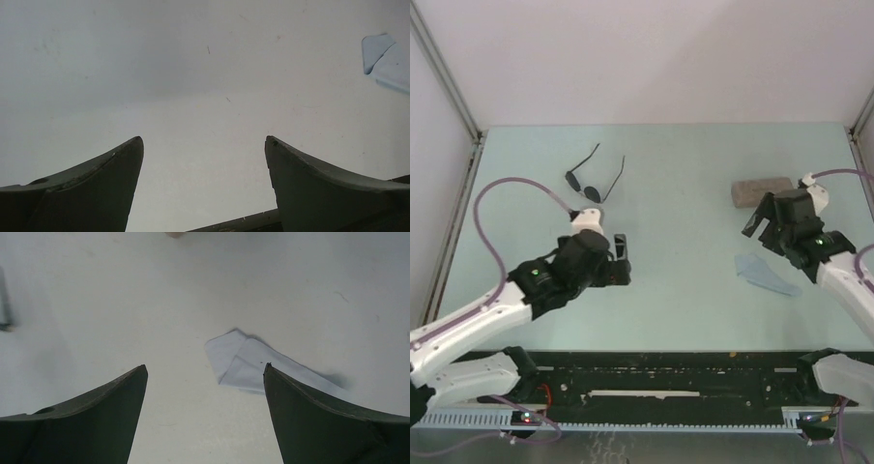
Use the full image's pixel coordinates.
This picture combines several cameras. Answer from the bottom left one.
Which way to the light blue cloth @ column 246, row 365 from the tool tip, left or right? For the light blue cloth @ column 246, row 365, it's right.
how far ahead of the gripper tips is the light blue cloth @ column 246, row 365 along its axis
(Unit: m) 0.069 m.
